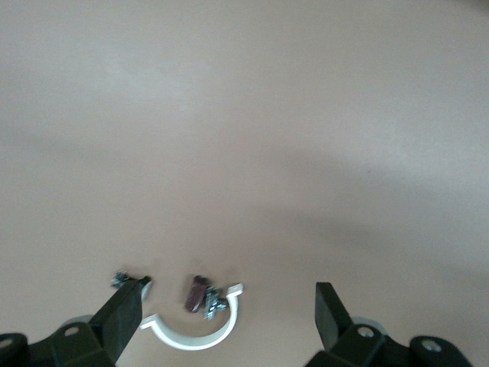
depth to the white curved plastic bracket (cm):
55.2
